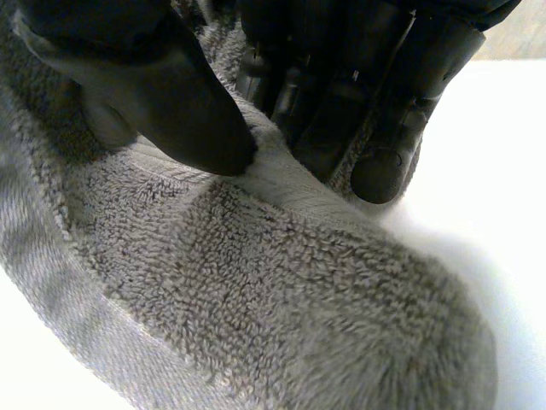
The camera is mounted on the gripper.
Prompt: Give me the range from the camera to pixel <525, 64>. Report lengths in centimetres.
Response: Roughly 53.3 cm from the viewpoint.

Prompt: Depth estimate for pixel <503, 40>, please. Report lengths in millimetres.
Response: Roughly 614 mm from the viewpoint.

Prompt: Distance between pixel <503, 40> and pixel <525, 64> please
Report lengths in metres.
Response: About 0.115 m.

